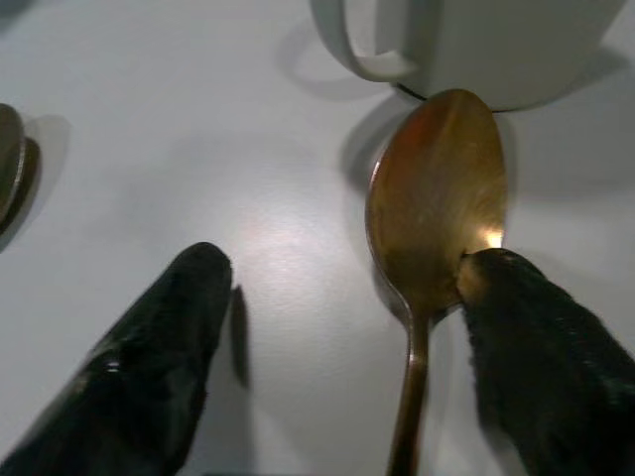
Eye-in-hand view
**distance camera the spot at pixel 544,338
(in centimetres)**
about 6.8 cm

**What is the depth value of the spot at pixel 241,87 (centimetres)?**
about 15.7 cm

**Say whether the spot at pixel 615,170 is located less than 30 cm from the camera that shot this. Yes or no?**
yes

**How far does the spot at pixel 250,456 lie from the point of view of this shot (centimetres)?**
about 9.4 cm

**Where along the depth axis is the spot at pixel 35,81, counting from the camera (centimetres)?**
about 16.9 cm

